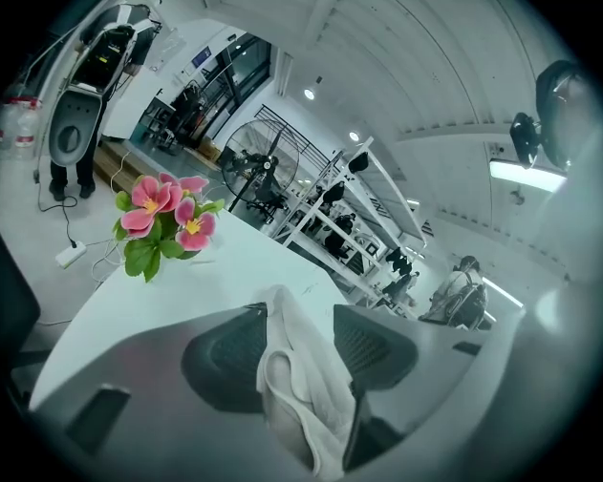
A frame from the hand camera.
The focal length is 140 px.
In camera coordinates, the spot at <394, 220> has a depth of 237.8 cm.
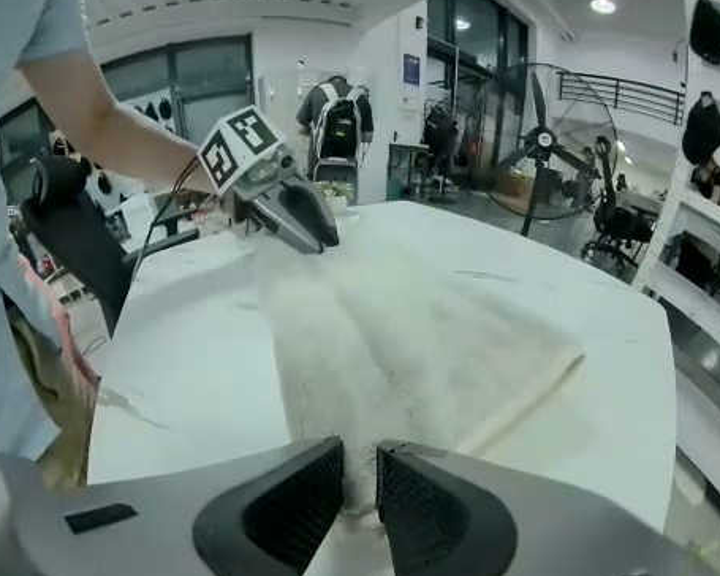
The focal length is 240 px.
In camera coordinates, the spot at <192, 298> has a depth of 25.2 cm.
